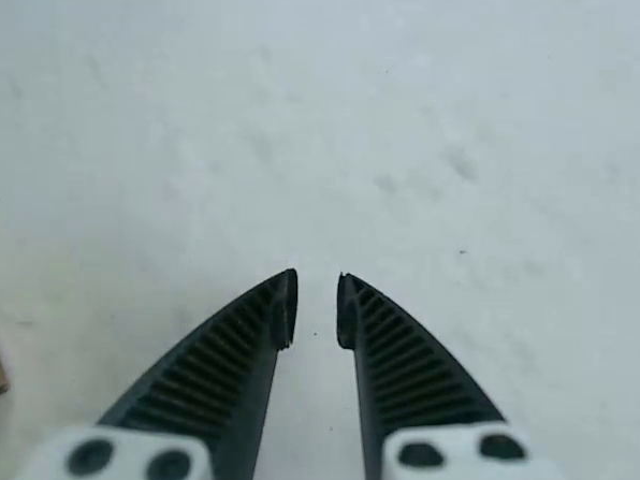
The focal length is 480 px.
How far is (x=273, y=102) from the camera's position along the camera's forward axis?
20.7 cm

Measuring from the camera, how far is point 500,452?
76mm

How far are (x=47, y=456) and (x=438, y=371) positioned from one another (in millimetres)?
69

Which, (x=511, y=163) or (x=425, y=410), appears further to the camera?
(x=511, y=163)

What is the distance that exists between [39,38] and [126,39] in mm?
48

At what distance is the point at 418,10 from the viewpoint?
202 millimetres

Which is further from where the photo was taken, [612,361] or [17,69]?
[17,69]

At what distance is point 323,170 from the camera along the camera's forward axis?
197mm

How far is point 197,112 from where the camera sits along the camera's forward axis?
214 mm

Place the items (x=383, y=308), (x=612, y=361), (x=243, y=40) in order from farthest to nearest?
(x=243, y=40), (x=612, y=361), (x=383, y=308)

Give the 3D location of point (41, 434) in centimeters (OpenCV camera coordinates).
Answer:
(-11.4, 8.0, 20.2)

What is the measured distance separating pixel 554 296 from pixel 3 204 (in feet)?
0.779

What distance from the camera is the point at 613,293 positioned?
6.58 inches

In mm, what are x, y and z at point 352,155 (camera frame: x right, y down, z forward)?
(13, -35, 196)

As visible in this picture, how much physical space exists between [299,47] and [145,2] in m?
0.081

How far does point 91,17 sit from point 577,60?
21.8cm

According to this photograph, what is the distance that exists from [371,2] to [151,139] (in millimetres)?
112

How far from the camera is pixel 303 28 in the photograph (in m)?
0.211

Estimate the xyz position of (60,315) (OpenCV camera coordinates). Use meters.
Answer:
(-0.110, 0.032, 0.210)

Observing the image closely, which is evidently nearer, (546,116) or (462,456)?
(462,456)

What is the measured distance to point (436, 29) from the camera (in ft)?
0.651

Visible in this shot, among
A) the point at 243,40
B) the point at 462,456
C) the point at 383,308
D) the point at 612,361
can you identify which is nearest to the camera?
the point at 462,456

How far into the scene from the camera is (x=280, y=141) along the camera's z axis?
8.01 inches
